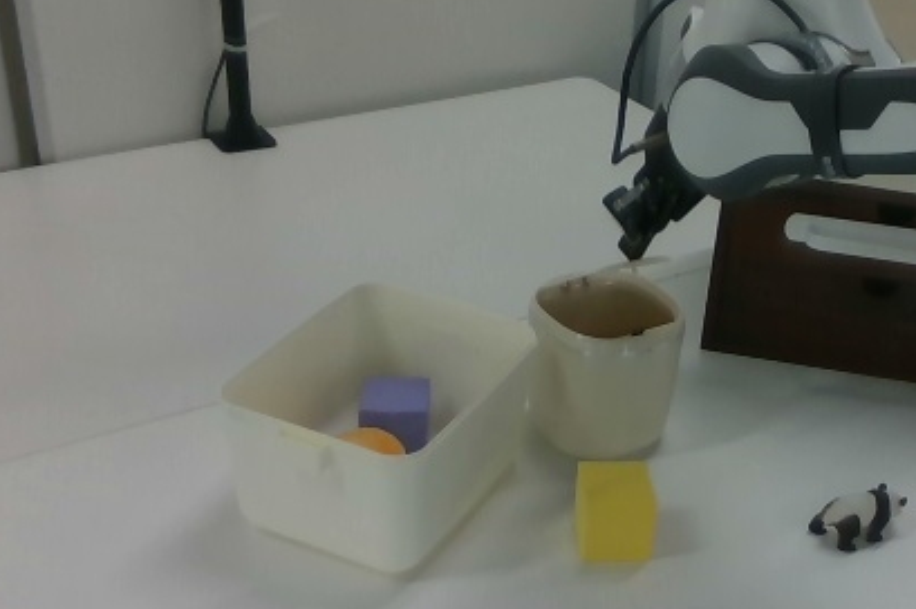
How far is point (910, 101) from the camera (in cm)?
78.2
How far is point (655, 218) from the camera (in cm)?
114.8
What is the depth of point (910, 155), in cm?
79.4
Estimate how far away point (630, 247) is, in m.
1.193
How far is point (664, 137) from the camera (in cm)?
107.2
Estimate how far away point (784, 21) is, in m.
0.945
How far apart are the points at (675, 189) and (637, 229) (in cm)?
5.2
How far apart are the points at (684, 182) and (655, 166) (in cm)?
2.7
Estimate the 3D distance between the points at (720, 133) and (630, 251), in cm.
33.0
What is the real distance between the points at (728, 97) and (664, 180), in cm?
23.5
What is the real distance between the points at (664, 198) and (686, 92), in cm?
23.6
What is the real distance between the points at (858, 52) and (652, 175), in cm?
22.6
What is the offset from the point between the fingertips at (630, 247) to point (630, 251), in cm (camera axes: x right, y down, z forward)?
0.0, 0.6, -1.4
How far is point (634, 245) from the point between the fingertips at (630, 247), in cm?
2.0
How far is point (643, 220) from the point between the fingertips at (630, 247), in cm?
5.2
